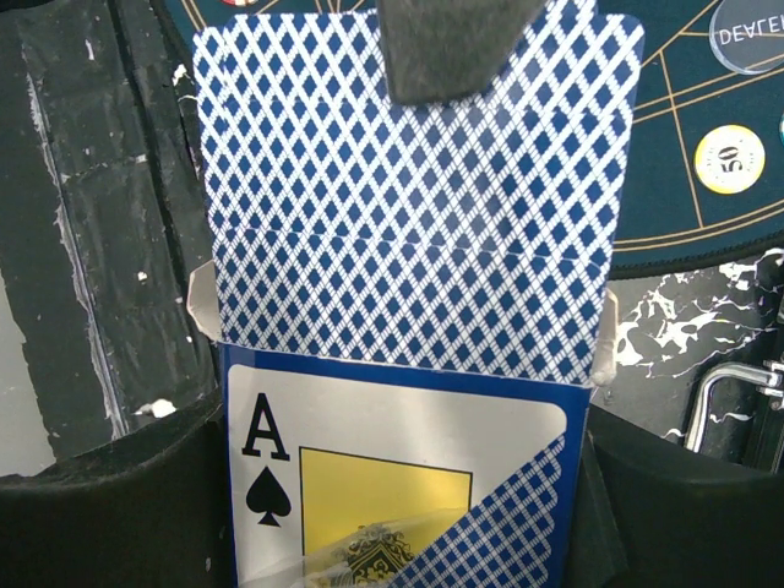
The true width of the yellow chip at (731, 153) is 4 centimetres.
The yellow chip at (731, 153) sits 31 centimetres from the camera.
